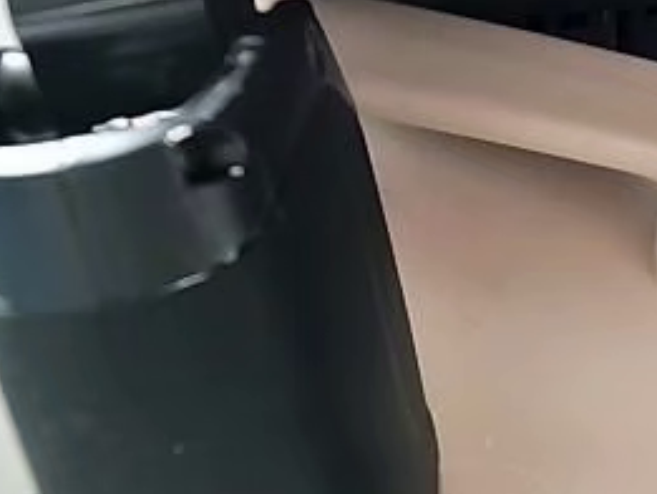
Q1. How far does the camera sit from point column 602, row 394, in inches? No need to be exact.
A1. 4 in or so.

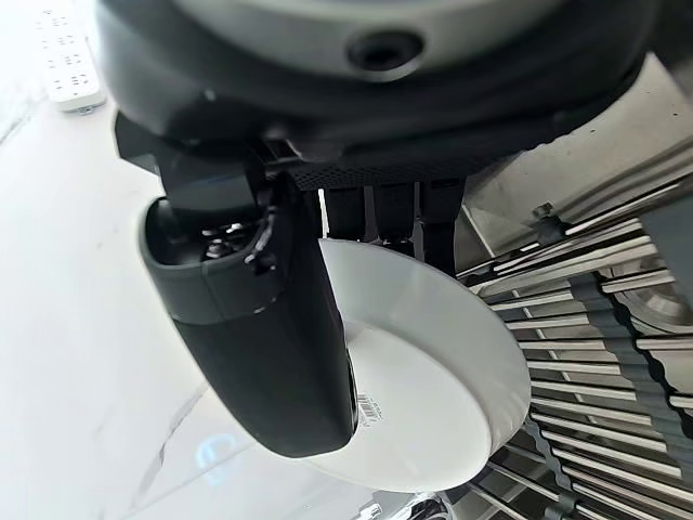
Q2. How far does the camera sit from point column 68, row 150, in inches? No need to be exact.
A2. 18 in or so.

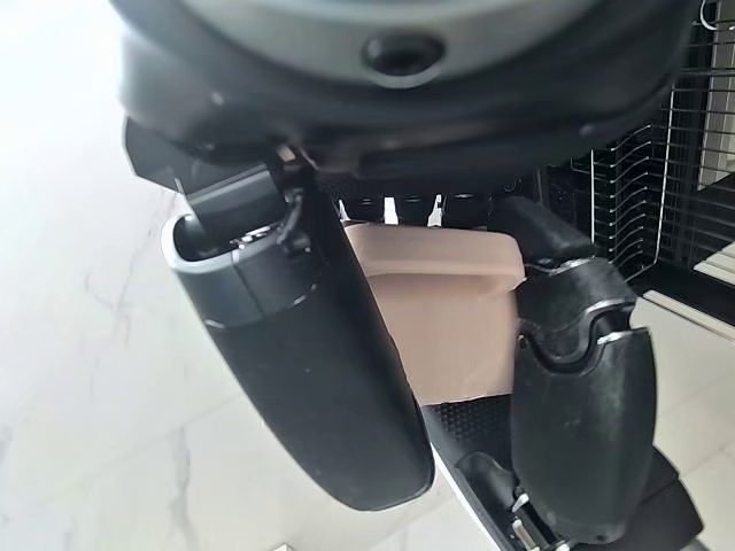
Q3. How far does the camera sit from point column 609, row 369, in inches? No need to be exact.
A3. 4 in or so.

